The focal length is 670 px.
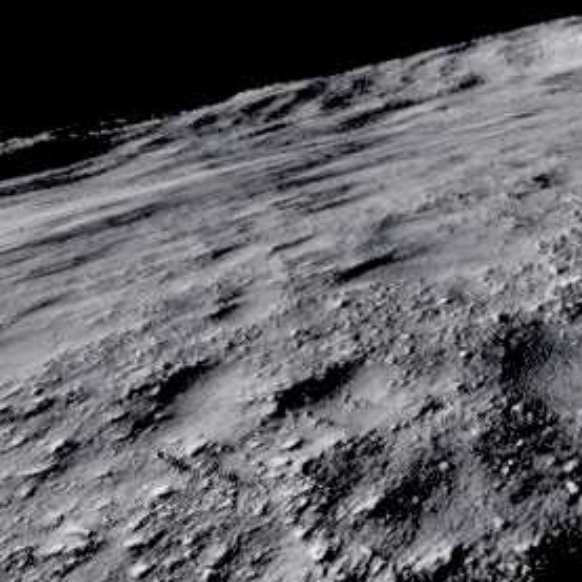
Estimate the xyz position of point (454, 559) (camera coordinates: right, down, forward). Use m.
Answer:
(0.55, 0.89, 2.48)

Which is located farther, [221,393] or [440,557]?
[221,393]

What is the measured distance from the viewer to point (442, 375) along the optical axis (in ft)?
12.5

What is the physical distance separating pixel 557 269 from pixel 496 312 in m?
0.84

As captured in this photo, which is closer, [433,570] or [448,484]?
[433,570]

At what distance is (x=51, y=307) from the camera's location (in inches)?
301

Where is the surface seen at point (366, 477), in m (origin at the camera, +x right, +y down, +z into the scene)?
(0.32, 0.78, 3.05)

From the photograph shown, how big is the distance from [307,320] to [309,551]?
2.60 metres

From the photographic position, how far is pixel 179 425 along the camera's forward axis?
3.95 meters

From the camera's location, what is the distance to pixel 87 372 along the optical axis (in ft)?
16.9

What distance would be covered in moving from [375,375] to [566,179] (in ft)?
17.0

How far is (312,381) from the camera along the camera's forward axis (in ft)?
13.5

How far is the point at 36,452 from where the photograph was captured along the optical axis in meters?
4.03

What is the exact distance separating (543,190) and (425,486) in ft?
18.7

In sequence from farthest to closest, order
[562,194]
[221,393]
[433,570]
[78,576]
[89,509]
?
1. [562,194]
2. [221,393]
3. [89,509]
4. [78,576]
5. [433,570]

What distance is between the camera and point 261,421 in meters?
3.77

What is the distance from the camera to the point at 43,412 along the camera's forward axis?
459cm

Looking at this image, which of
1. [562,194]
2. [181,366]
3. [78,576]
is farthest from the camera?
[562,194]

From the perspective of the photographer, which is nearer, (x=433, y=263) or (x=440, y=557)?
(x=440, y=557)

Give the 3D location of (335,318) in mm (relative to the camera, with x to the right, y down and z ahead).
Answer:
(317, 169, 5077)

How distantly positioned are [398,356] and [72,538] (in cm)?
205

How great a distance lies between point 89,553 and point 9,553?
1.36 feet

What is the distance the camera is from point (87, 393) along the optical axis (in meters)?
4.74
